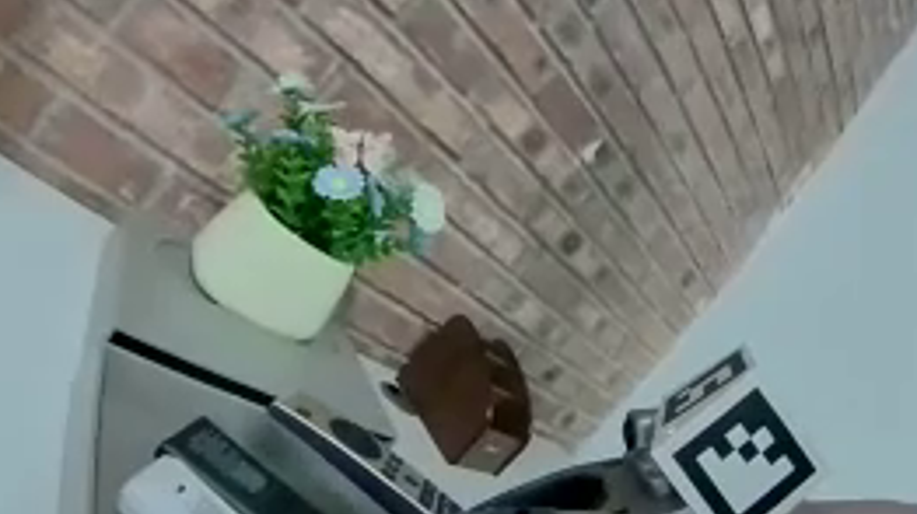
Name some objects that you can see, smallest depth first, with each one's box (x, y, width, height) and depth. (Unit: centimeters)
potted flower plant: [192, 77, 252, 262], 38.4 cm
brown wooden box: [399, 318, 133, 158], 60.5 cm

